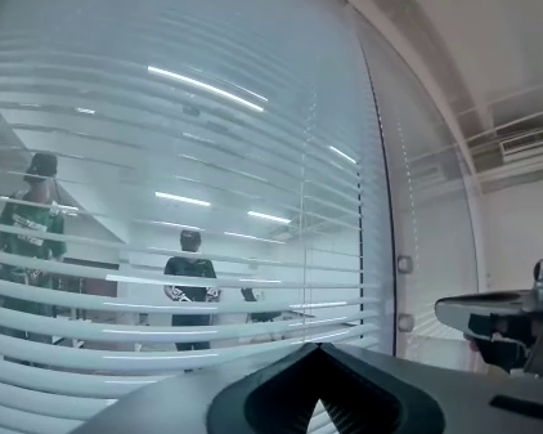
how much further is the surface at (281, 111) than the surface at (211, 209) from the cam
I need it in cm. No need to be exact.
7 centimeters
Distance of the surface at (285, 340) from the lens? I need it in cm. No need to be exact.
16 centimeters
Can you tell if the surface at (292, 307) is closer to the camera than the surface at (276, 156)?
yes
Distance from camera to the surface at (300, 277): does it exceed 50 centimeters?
no
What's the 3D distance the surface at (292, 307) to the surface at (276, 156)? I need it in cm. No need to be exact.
16 centimeters
